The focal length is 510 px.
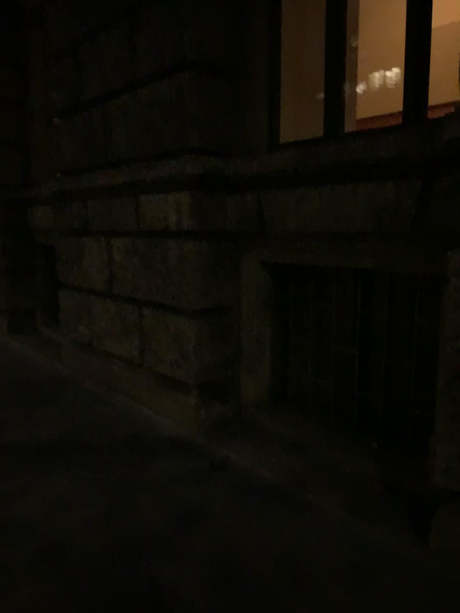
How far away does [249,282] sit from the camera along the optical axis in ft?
11.5

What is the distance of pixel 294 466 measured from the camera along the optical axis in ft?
9.40

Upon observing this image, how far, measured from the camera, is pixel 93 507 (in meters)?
2.58

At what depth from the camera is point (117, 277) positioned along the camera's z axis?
160 inches

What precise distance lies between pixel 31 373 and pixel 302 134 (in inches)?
128

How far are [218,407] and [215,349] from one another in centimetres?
40

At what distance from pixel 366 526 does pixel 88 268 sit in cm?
313

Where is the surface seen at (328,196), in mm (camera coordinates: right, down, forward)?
(538, -561, 2777)

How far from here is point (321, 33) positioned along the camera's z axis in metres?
4.07

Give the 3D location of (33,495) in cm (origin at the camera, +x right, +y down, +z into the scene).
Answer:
(-104, 104, 271)

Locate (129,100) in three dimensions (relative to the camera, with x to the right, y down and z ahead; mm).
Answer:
(-711, -1422, 3654)

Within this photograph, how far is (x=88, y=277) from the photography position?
4504 mm

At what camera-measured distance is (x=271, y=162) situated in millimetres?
2975

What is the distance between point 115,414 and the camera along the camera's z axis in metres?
3.83

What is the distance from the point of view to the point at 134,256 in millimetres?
3834
